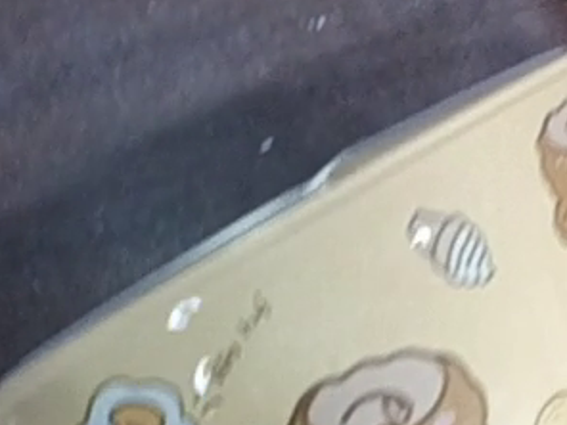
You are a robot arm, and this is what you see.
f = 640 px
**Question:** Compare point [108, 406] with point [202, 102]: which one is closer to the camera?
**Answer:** Point [108, 406]

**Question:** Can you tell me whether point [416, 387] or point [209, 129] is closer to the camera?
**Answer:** Point [416, 387]

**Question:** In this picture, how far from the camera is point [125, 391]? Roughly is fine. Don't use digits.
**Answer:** One hundred thirteen millimetres

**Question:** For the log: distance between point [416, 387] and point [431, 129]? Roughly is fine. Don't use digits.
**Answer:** Fifty-eight millimetres

